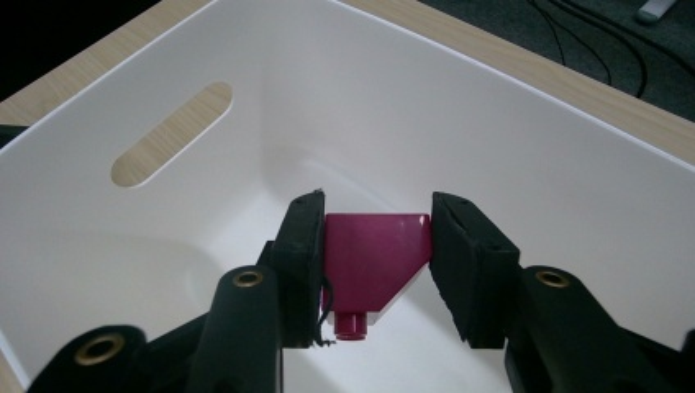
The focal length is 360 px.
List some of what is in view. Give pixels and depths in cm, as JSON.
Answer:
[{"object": "magenta block", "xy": [372, 259], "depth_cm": 9.7}]

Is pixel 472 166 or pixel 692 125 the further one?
pixel 692 125

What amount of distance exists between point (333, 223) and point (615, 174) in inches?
4.46

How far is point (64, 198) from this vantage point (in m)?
0.169

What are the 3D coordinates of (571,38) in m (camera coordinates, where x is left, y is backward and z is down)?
(-0.778, -1.217, -0.549)

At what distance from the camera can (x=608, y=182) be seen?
0.140 metres

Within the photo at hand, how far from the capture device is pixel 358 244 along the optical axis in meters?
0.100

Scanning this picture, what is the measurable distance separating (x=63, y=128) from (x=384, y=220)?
0.486 ft

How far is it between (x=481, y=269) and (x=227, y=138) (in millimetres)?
201

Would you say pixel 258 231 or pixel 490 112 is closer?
pixel 490 112

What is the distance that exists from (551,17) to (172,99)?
4.889 feet

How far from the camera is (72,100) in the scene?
0.497 feet

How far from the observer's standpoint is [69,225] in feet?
0.574

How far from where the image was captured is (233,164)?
9.98 inches

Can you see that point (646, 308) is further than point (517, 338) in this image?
Yes

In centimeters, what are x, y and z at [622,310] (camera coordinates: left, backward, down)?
(-13.2, -16.9, 5.4)

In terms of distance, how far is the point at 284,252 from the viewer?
7.4 centimetres

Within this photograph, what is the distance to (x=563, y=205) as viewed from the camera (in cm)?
16.6
